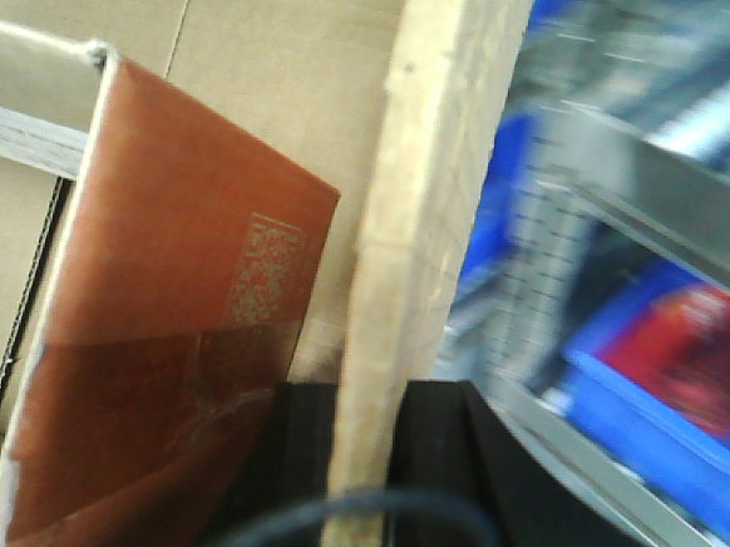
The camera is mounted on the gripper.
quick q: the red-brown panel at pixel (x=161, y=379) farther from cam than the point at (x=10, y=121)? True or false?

false

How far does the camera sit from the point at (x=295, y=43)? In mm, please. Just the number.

289

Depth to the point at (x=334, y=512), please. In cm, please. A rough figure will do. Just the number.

8

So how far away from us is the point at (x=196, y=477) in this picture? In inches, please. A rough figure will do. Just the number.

7

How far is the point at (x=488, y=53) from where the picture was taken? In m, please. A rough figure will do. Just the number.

0.12

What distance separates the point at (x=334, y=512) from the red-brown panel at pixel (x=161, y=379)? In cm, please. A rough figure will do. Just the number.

8

